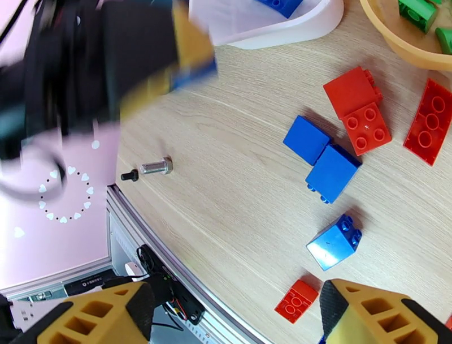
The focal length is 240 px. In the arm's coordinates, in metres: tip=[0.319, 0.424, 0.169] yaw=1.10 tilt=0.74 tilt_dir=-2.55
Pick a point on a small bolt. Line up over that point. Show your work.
Small bolt: pixel (155, 167)
Where the gripper would land: (339, 209)
Offset right in the image ≈ -0.260 m
Offset up in the image ≈ 0.029 m
Image right, in the arm's axes = (cos(yaw), sin(yaw)) = (cos(1.10), sin(1.10)) = (0.454, 0.891)
Image up, in the arm's axes = (-sin(yaw), cos(yaw)) = (-0.891, 0.454)
Move = offset right · image right + offset up · image up = -0.260 · (0.454, 0.891) + 0.029 · (-0.891, 0.454) = (-0.144, -0.218) m
New position = tip + move = (0.319, 0.424) + (-0.144, -0.218) = (0.175, 0.206) m
Distance to move = √((-0.144)² + (-0.218)²) = 0.261 m
Lined up to begin with (within 0.02 m)? 0.261 ≥ 0.02, so no
